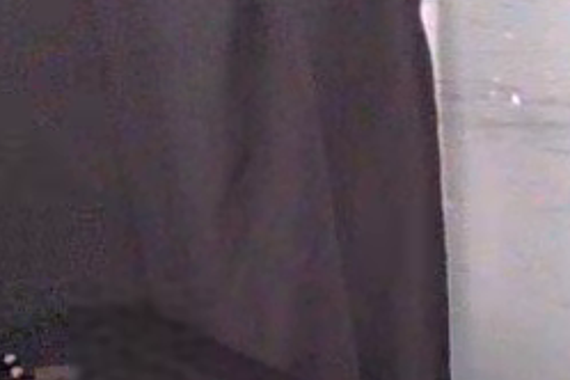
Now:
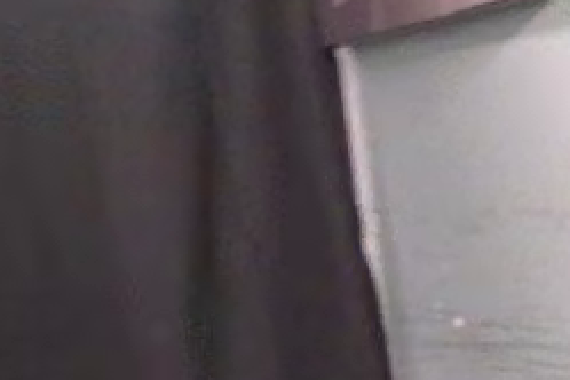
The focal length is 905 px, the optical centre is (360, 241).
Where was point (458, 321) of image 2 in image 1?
[516, 98]
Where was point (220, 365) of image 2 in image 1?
[260, 129]
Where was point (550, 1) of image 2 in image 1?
out of view
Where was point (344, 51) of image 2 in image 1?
out of view
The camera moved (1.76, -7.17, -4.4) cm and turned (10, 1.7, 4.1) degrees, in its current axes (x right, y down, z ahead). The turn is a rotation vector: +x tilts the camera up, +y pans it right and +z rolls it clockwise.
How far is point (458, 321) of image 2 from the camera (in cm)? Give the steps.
Same point in image 1: (516, 98)
Lens distortion: small
Without the rotation = (516, 98) rotated by (-10, -1.7, -4.1) degrees = (482, 248)
Shift in y = 248 - 321 = -73 px
Pixels from centre = 248 - 241 = 7 px
Depth = (focal length · move down - pixels from centre · move ahead) / shift = (905 · (-7.17) - 7 · (-4.4)) / (-73) = (-6488.85 - (-30.8)) / (-73) = -6458.05 / (-73) = 88.5 cm
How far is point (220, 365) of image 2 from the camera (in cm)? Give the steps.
Same point in image 1: (260, 129)
Lens distortion: small
Without the rotation = (260, 129) rotated by (-10, -1.7, -4.1) degrees = (231, 296)
Shift in y = 296 - 365 = -69 px
Pixels from centre = 296 - 241 = 55 px
Depth = (focal length · move down - pixels from centre · move ahead) / shift = (905 · (-7.17) - 55 · (-4.4)) / (-69) = (-6488.85 - (-242)) / (-69) = -6246.85 / (-69) = 90.5 cm
